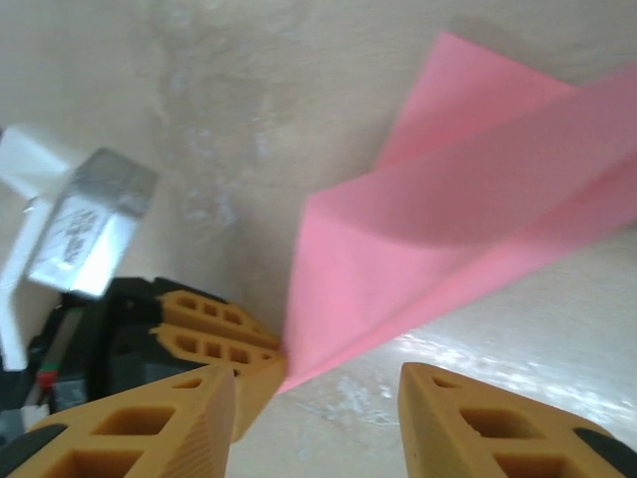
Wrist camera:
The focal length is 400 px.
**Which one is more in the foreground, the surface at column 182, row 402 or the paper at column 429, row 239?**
The surface at column 182, row 402.

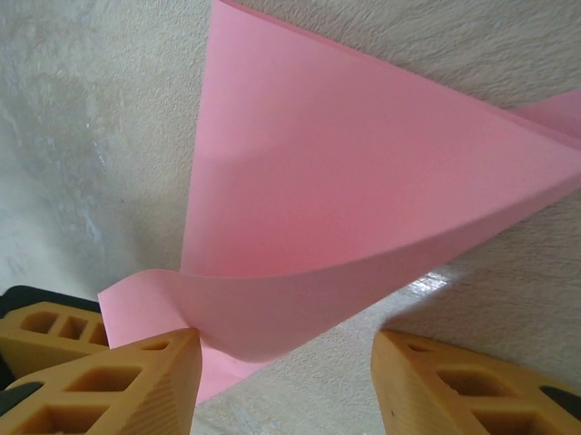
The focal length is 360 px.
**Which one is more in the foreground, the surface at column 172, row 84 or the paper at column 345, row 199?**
The paper at column 345, row 199.

